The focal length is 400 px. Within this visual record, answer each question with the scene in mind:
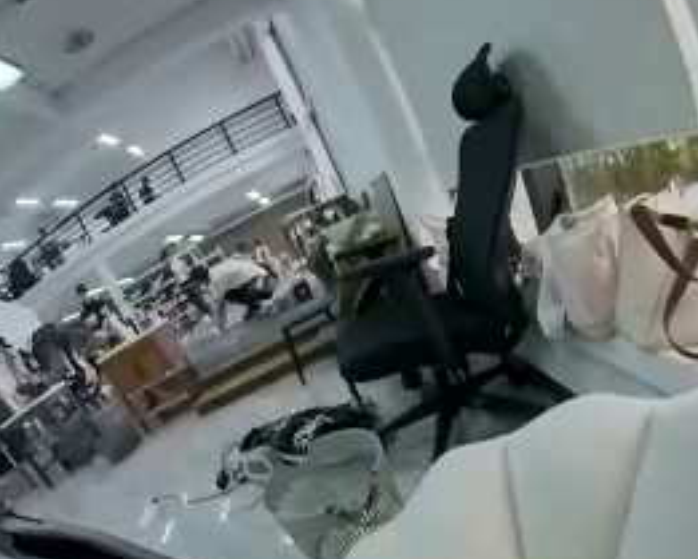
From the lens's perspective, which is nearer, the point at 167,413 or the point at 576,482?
the point at 576,482

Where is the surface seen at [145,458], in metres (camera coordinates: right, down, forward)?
(-1.560, 1.245, 2.656)

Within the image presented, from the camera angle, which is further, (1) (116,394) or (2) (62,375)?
(2) (62,375)

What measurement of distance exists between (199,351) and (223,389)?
44.36 inches

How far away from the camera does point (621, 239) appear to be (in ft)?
2.392

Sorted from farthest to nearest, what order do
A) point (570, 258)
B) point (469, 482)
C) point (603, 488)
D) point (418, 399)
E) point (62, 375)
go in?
point (62, 375), point (418, 399), point (570, 258), point (469, 482), point (603, 488)

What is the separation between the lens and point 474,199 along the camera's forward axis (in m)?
1.276

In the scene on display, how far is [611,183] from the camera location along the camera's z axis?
1231 millimetres

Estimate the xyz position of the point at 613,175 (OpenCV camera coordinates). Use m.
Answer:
(0.832, -0.384, 1.215)

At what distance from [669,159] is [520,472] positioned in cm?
105.3

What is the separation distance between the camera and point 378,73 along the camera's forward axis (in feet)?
7.722

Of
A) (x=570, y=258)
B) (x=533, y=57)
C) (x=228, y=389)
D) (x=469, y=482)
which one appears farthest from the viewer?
(x=228, y=389)

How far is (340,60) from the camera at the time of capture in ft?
7.989

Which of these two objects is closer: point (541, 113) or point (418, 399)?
point (541, 113)

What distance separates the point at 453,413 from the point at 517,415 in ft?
0.719

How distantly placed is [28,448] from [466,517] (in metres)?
4.701

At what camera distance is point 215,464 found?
2.062 meters

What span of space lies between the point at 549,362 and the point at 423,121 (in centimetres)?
148.1

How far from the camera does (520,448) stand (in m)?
0.624

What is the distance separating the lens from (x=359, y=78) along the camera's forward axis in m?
2.360

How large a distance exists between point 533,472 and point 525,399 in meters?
0.730

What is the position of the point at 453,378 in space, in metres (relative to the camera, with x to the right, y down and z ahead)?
(0.360, 0.328, 1.338)

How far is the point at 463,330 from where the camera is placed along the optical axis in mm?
1117
